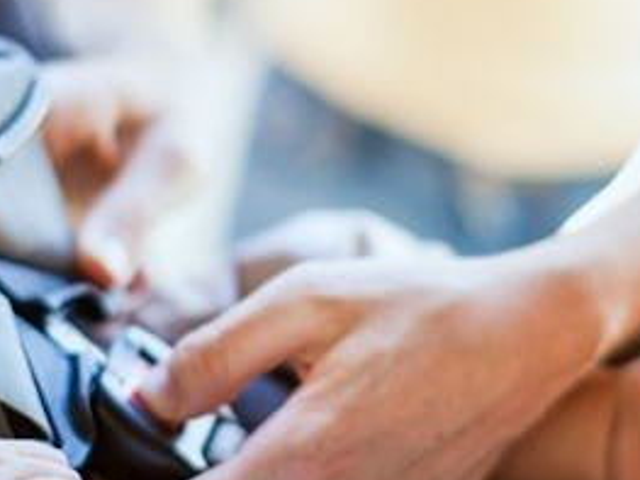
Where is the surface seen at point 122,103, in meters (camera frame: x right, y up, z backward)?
(-0.12, 0.08, -1.15)

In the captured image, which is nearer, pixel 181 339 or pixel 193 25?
pixel 181 339

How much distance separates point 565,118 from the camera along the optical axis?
1.87 m

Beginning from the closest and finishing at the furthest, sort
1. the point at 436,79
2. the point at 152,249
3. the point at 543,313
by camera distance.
1. the point at 543,313
2. the point at 152,249
3. the point at 436,79

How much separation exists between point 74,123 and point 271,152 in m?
0.96

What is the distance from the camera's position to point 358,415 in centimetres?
88

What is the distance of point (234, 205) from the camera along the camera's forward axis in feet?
6.54

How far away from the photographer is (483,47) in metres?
1.83

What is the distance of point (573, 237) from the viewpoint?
0.96 m

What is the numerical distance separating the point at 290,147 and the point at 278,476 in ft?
4.05

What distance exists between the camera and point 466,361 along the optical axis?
899 mm

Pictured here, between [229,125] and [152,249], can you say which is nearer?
[152,249]

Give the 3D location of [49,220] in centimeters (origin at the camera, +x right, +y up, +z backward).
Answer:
(-14, 1, -97)

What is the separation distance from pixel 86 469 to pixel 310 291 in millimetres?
133

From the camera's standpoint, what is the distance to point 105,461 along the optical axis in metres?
0.89

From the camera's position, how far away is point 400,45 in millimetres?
1875

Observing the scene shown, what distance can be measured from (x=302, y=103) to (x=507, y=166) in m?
0.29

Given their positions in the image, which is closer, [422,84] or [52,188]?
[52,188]

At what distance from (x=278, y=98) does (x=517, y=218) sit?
32 centimetres

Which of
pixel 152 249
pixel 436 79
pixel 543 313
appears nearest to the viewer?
pixel 543 313

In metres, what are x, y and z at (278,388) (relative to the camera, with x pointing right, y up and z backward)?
(-0.02, -0.07, -0.97)

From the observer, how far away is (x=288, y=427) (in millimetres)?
873

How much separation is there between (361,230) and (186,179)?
0.45ft
